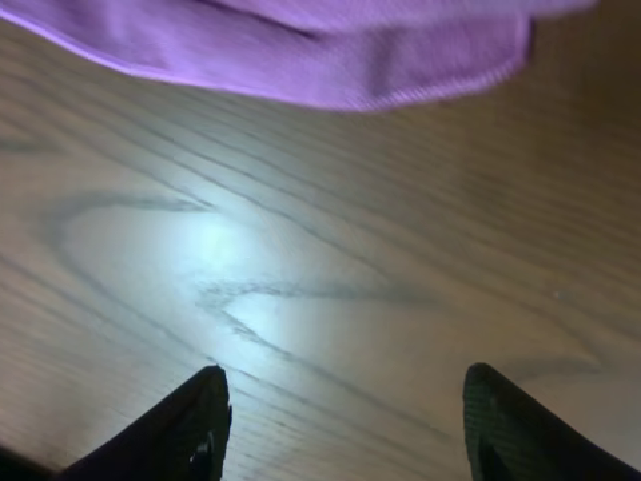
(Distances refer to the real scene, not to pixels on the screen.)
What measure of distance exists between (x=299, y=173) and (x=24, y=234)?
6.05 inches

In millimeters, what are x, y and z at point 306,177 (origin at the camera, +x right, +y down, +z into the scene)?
(-6, -29, 195)

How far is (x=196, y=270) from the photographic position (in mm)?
219

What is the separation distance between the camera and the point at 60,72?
0.674 feet

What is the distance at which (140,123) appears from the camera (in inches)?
8.05

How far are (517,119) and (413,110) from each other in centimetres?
4.2

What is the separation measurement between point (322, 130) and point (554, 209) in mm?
104

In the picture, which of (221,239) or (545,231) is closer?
(545,231)

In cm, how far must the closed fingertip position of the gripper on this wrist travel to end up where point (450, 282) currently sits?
11.6

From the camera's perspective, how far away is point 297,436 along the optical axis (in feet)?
0.77

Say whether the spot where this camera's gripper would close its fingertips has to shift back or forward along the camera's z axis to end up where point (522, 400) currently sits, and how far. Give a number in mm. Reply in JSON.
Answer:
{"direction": "back", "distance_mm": 22}

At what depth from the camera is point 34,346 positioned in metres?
0.25

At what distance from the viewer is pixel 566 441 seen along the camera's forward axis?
0.06 meters

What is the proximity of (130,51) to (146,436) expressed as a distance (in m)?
0.16

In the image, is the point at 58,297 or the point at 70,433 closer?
the point at 58,297

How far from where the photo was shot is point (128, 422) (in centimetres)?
25.5

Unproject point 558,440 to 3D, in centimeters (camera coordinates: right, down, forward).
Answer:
(3.4, 2.9, 6.0)

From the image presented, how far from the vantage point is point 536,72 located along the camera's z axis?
0.543ft

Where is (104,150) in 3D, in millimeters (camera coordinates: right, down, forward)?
(-103, -43, 211)

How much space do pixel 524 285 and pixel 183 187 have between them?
0.536 feet

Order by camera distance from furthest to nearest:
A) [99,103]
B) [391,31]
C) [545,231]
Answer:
1. [99,103]
2. [545,231]
3. [391,31]

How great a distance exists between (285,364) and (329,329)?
0.03 metres

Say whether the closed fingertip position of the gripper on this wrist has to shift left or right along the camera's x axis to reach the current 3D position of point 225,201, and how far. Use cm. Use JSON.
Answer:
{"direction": "left", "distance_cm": 4.9}

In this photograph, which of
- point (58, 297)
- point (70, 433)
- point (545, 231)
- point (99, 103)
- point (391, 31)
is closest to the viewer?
point (391, 31)

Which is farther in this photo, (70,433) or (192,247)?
(70,433)

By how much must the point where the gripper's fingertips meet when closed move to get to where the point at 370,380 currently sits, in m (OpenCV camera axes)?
(0.021, 0.036, 0.122)

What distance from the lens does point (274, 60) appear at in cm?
15.4
